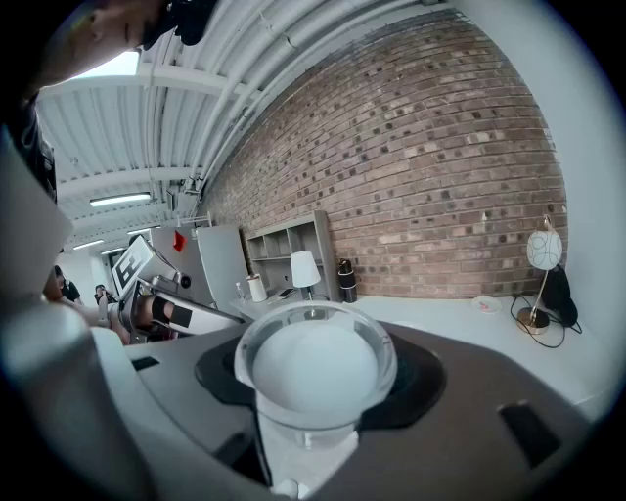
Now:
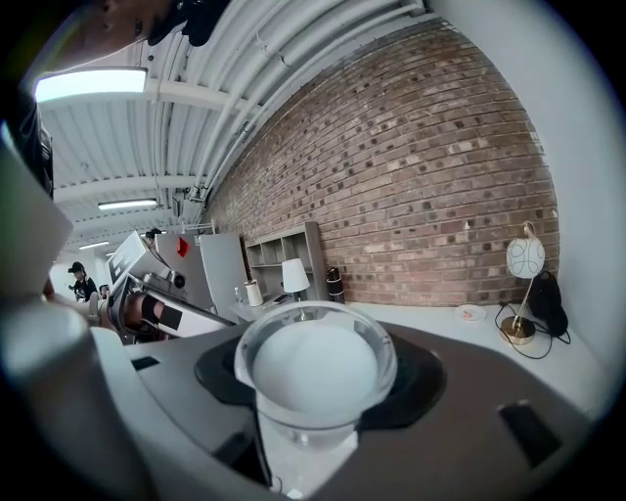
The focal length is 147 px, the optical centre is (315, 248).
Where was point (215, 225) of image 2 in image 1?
[212, 218]
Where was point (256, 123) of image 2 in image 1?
[256, 109]
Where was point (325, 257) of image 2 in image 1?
[334, 249]
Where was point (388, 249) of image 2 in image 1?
[405, 239]
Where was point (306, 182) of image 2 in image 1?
[313, 168]
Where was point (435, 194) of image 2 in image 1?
[454, 183]
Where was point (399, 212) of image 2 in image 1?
[417, 201]
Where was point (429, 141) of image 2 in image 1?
[447, 129]
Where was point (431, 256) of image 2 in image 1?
[449, 247]
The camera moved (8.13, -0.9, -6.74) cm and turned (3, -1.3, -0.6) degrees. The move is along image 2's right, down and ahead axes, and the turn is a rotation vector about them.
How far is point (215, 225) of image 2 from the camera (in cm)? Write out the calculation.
Match in image 1: (212, 218)
Lens distortion: too large to triangulate
Depth ≈ 276.5 cm
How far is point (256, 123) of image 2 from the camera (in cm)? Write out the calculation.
Match in image 1: (256, 109)
Lens distortion: too large to triangulate
Depth ≈ 128.6 cm
